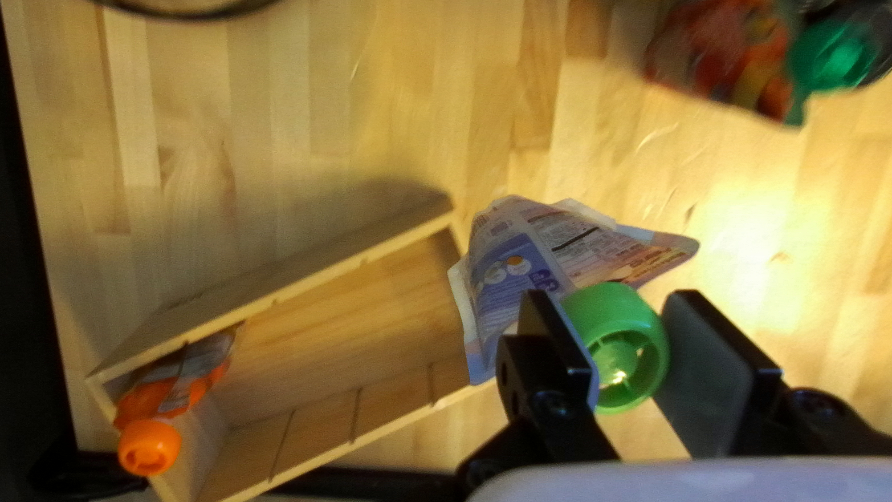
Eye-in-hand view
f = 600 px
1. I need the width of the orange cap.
3.1 centimetres.
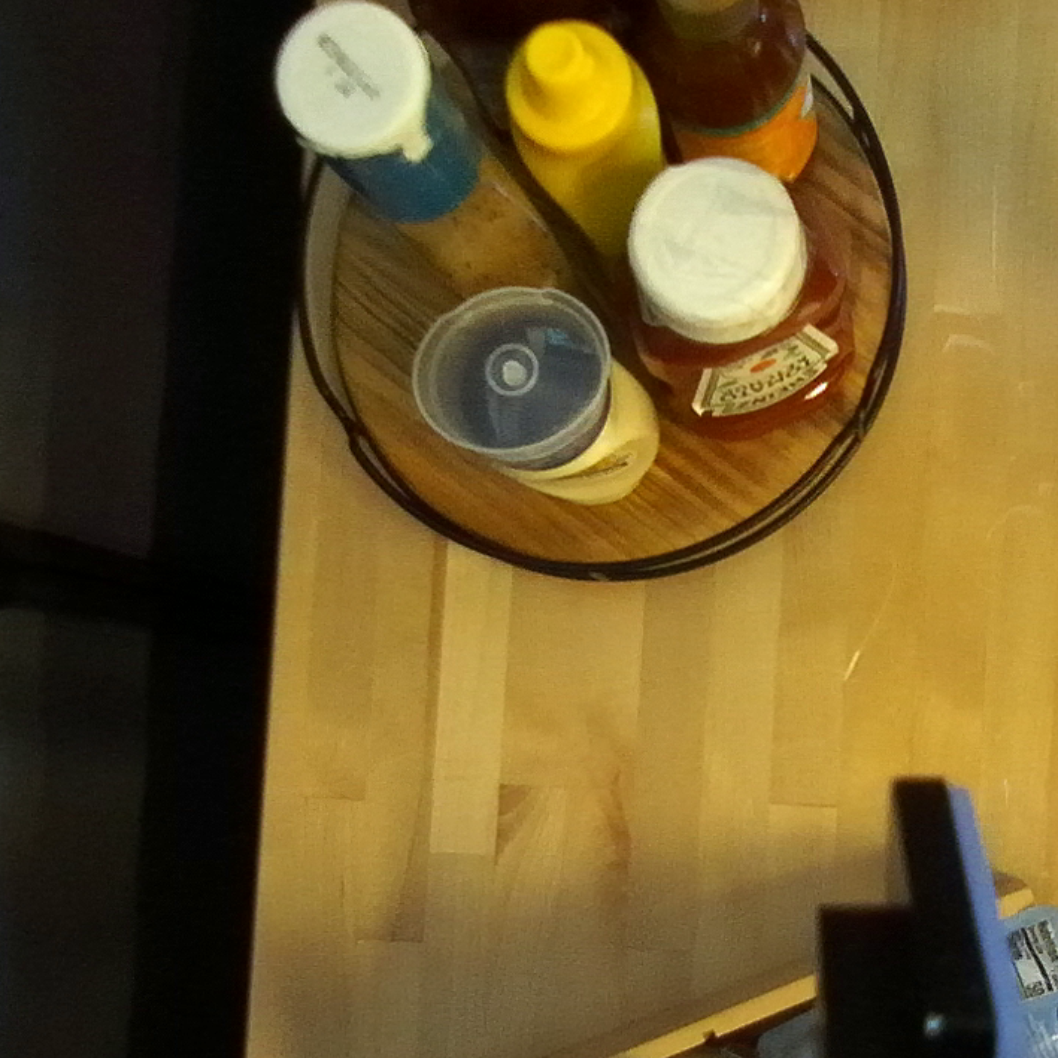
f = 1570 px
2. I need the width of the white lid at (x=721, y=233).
5.2 centimetres.
